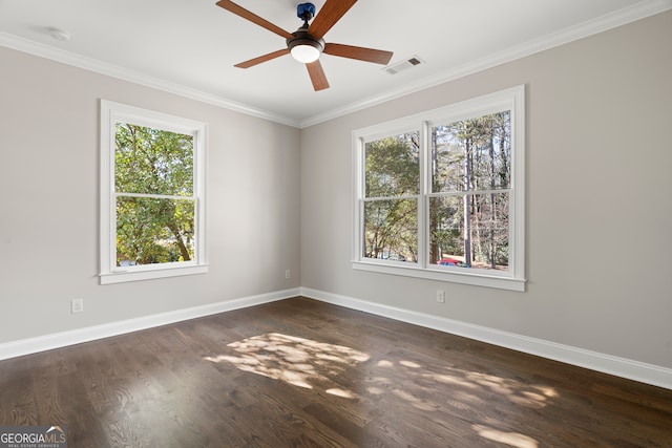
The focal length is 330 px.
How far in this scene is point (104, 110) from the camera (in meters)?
3.40

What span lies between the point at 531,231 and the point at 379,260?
1.86 m

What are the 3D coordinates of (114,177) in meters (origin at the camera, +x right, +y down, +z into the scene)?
(-2.38, -0.50, 3.53)

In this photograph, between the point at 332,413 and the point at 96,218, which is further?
the point at 96,218

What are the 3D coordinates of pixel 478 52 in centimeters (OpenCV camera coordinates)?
(138, -166, 318)

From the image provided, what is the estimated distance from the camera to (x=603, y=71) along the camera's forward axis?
2674 millimetres

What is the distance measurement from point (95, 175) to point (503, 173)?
4.16 metres

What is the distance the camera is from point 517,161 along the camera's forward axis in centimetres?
312

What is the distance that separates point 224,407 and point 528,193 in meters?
3.06

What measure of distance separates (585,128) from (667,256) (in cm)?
115

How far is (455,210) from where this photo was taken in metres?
3.63

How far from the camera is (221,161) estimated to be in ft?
14.4

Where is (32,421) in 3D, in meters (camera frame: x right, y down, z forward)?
(-1.83, 1.19, 1.97)

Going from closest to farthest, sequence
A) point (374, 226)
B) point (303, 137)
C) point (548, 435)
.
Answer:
point (548, 435) < point (374, 226) < point (303, 137)

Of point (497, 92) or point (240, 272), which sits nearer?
point (497, 92)

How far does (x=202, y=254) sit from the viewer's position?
166 inches

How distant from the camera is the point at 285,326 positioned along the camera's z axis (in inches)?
148

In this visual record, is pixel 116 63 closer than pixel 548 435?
No

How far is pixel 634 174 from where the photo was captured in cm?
254

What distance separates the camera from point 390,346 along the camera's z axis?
317cm

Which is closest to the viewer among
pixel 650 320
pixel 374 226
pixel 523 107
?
pixel 650 320

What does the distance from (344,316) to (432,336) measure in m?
1.15

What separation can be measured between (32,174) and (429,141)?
4.01 m
